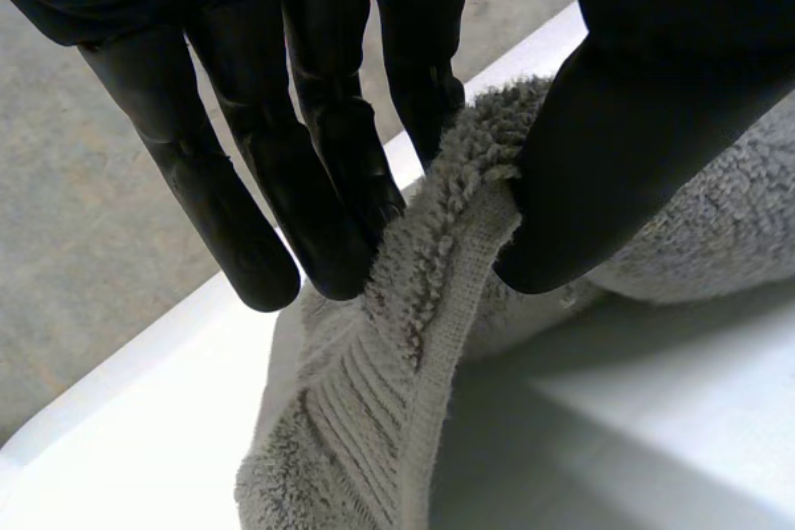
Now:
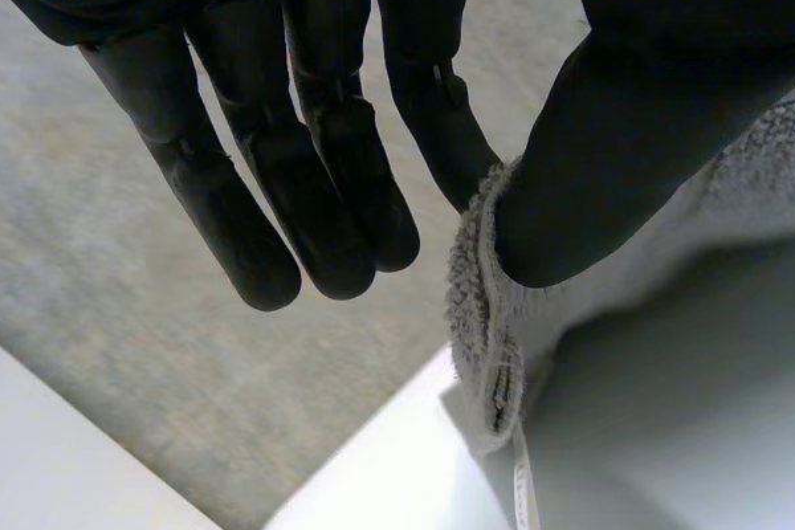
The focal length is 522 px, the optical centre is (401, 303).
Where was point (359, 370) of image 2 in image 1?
[135, 282]
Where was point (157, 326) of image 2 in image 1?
out of view
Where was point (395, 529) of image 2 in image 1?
[129, 415]
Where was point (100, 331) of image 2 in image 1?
out of view
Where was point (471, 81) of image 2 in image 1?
hidden
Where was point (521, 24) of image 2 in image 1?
out of view
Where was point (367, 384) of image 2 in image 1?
[142, 297]
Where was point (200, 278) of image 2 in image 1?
out of view
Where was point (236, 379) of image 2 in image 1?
out of view
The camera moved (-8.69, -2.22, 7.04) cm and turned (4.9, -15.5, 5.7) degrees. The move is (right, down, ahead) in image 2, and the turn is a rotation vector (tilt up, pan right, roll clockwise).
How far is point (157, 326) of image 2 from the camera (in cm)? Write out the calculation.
Match in image 1: out of view, so can't triangulate
Depth by eye ≈ 52.8 cm
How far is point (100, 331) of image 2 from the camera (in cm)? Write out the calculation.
Match in image 1: out of view, so can't triangulate
Depth by eye ≈ 51.9 cm
